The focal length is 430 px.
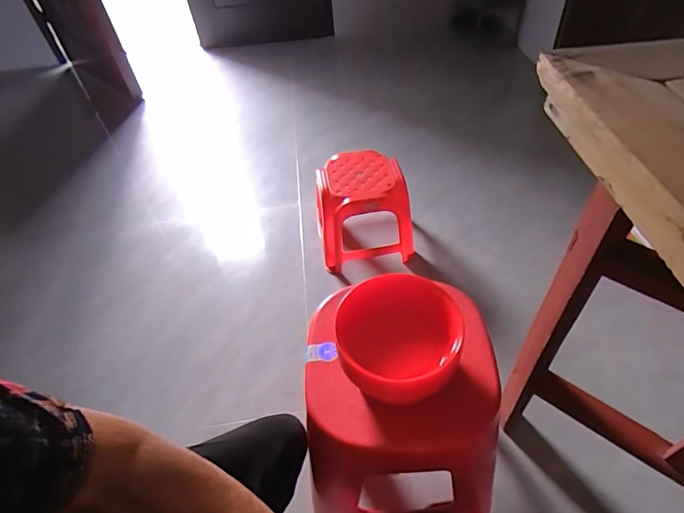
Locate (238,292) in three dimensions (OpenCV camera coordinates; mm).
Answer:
(-343, 120, 1462)

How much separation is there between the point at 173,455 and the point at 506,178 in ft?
5.16

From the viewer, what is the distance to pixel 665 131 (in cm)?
31.9

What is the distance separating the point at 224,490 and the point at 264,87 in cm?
238.6

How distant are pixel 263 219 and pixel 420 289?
1121 mm

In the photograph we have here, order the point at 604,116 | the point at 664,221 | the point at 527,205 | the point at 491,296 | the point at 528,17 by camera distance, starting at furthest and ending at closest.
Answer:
the point at 528,17 → the point at 527,205 → the point at 491,296 → the point at 604,116 → the point at 664,221

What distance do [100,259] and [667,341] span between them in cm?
187.0

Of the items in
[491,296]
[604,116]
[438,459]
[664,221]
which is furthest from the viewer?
[491,296]

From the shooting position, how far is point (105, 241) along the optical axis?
66.70 inches

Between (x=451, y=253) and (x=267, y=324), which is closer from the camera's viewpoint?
(x=267, y=324)

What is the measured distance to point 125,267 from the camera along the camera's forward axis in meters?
1.60

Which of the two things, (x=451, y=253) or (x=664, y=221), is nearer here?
(x=664, y=221)

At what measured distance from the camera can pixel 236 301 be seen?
143.4 centimetres

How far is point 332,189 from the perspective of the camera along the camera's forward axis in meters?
1.30

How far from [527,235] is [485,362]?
0.91m

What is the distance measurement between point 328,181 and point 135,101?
1.72 meters

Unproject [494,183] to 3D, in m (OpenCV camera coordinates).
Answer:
(0.586, -0.279, 1.613)

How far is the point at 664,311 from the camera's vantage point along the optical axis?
1111 mm

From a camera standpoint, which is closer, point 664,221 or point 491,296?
point 664,221

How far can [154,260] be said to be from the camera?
1604mm

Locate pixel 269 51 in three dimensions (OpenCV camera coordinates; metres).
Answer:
(-0.418, -1.189, 2.525)

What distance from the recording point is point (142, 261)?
1.60m

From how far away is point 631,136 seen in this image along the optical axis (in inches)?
12.68
